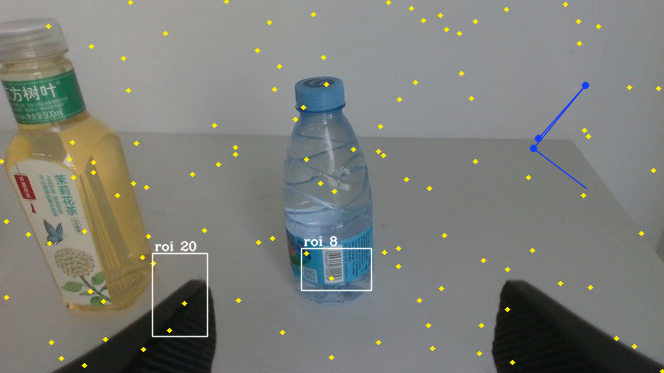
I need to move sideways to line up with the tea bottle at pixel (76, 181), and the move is 169 millimetres to the left.
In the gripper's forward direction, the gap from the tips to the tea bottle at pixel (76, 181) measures 180 millimetres.
